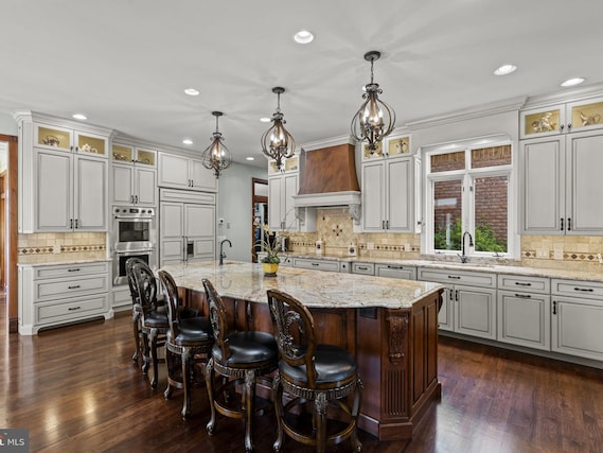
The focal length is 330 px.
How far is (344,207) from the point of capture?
577 centimetres

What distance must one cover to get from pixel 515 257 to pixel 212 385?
3814 mm

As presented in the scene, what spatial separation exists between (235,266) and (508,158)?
3698 millimetres

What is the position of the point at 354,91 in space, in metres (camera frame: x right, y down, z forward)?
(0.57, -1.47, 3.65)

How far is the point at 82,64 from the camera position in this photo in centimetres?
299

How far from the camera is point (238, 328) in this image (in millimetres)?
2823

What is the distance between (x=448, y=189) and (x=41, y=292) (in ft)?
18.9

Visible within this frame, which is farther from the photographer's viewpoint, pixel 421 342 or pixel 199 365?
pixel 199 365

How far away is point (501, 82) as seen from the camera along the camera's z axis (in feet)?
11.3

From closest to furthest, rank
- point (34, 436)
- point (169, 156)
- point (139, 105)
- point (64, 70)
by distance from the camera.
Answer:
point (34, 436) < point (64, 70) < point (139, 105) < point (169, 156)

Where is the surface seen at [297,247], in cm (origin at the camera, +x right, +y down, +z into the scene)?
(-9, 42, 661)

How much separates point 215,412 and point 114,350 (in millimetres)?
2110

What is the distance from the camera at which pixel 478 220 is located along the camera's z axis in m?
4.55

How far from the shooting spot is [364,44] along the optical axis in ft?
8.79

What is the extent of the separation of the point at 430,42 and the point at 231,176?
5461 millimetres

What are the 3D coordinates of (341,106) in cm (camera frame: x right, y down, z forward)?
(49, -148, 413)

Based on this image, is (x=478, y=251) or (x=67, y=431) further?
(x=478, y=251)

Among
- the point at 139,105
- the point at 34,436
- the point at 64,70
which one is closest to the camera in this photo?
the point at 34,436

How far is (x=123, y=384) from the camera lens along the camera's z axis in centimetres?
294

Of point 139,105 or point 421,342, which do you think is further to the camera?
point 139,105

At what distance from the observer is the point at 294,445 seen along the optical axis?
85.2 inches

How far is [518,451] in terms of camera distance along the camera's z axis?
6.94 feet

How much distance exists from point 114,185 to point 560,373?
20.6 feet
